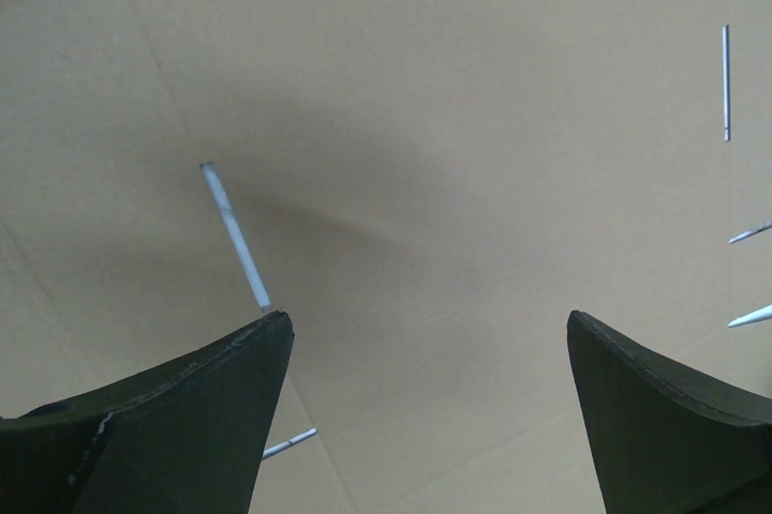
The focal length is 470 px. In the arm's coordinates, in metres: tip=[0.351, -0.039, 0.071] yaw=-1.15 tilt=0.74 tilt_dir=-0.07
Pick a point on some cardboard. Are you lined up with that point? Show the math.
Cardboard: at (488, 179)
Spot straight below the gripper: (380, 277)
Error right in the image ≈ 0.051 m
Error up in the image ≈ 0.041 m
Image right, in the arm's axes = (cos(yaw), sin(yaw)) = (cos(-1.15), sin(-1.15)) = (0.408, -0.913)
Image up, in the arm's axes = (-sin(yaw), cos(yaw)) = (0.913, 0.408)
Move = error right · image right + error up · image up = 0.051 · (0.408, -0.913) + 0.041 · (0.913, 0.408) = (0.058, -0.030) m
Target = tip + move = (0.351, -0.039) + (0.058, -0.030) = (0.409, -0.069) m
Length of the move = √(0.058² + (-0.030)²) = 0.065 m
Lined up (within 0.02 m)? 0.065 ≥ 0.02, so no
